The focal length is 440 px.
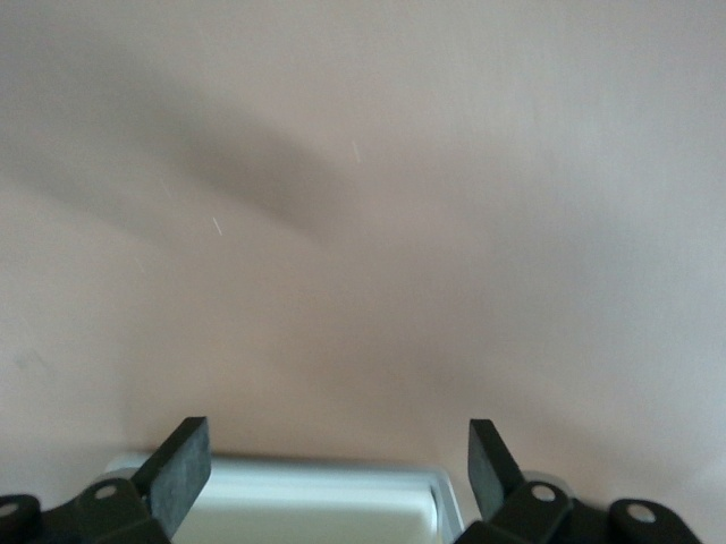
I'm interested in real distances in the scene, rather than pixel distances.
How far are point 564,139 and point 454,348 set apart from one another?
0.162 meters

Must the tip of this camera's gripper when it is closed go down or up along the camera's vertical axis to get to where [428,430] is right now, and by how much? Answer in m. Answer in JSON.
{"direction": "down", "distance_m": 0.070}

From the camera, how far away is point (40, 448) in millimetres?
360

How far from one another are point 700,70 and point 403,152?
166 millimetres

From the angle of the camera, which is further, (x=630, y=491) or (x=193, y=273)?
(x=630, y=491)

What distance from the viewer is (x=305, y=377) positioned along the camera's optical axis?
337 mm

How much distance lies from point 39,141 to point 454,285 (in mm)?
258

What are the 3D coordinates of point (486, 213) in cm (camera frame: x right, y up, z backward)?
(7.4, 3.9, -27.4)

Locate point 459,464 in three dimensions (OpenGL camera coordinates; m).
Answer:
(0.086, -0.174, -0.405)

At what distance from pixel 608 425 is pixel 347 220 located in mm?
306

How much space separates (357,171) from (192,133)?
9.3 centimetres

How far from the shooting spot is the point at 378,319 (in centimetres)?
31.2

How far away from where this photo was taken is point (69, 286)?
0.930ft

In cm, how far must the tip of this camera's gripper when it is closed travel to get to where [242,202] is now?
15.7

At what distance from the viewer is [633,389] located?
367 millimetres

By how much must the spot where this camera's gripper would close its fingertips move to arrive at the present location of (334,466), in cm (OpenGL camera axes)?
(-1.8, -10.4, -21.9)

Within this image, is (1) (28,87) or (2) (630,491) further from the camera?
(2) (630,491)

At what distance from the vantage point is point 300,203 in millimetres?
263

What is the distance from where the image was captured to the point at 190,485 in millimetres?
136

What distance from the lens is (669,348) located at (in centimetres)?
34.5

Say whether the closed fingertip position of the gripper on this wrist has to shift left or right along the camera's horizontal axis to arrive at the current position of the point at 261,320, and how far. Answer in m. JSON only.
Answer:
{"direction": "left", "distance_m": 0.063}

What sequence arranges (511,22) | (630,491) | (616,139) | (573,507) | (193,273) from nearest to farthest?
(573,507), (511,22), (616,139), (193,273), (630,491)

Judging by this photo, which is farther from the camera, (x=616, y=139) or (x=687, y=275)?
(x=687, y=275)

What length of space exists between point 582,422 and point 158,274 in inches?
14.36

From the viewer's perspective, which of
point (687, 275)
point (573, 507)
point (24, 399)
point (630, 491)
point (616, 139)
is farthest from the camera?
point (630, 491)

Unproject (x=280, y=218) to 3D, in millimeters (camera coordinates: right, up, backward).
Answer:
(-52, 36, -268)

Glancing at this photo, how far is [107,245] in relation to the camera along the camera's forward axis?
0.270 meters
